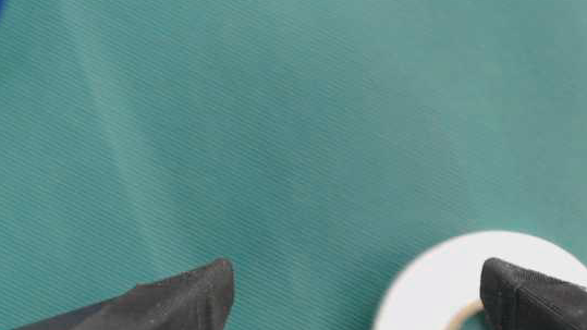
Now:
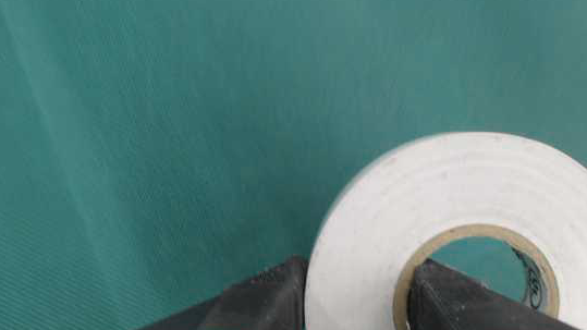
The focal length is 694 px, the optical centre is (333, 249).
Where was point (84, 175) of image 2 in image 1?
[151, 206]
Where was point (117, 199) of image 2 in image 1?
[182, 227]
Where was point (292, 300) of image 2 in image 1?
on the gripper
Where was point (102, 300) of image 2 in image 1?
hidden
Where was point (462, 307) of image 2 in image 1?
on the gripper
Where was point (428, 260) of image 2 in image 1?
moved
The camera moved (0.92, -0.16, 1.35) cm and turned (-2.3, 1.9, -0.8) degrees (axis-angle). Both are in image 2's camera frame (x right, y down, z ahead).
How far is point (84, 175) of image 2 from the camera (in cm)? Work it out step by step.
Same point in image 1: (151, 206)
Lens distortion: small
Corrected for the turn = (151, 206) rotated by (2.3, -1.9, 0.8) degrees = (126, 175)
Disparity in x = 126 - 84 = 42 px
Pixels from centre = 126 - 333 = -207 px
Depth = (focal length · move right - pixels from centre · move ahead) / disparity = (694 · 0.92 - (-207) · 1.35) / 42 = (638.48 - (-279.45)) / 42 = 917.93 / 42 = 21.9 cm
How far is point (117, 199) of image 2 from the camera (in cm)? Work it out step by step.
Same point in image 1: (182, 227)
Lens distortion: small
Corrected for the turn = (182, 227) rotated by (2.3, -1.9, 0.8) degrees = (158, 196)
Disparity in x = 158 - 117 = 41 px
Pixels from centre = 158 - 333 = -175 px
Depth = (focal length · move right - pixels from centre · move ahead) / disparity = (694 · 0.92 - (-175) · 1.35) / 41 = (638.48 - (-236.25)) / 41 = 874.73 / 41 = 21.3 cm
